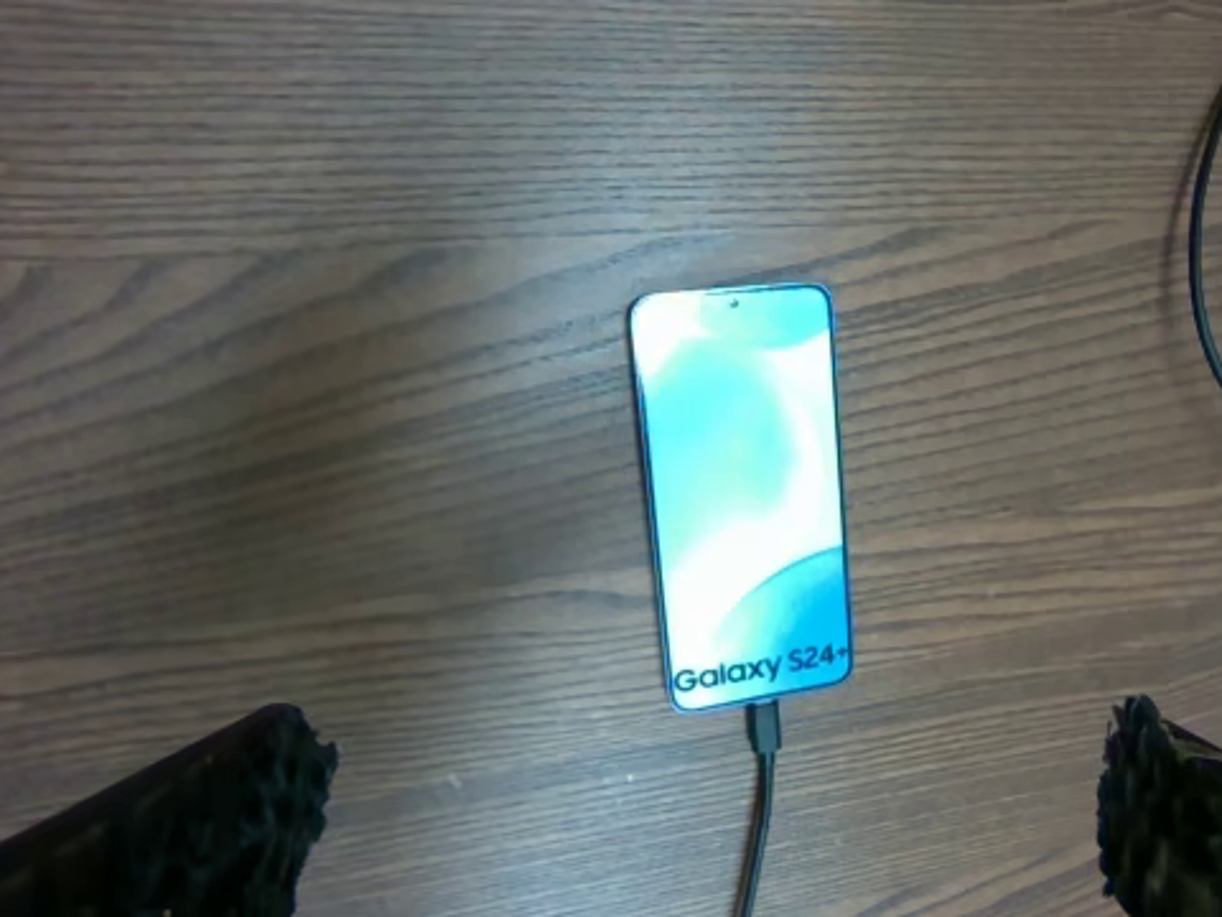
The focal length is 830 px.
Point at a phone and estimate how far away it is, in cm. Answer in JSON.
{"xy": [729, 345], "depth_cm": 30.0}
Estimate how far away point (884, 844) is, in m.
0.360
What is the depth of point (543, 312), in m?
0.290
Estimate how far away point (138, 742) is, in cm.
27.7
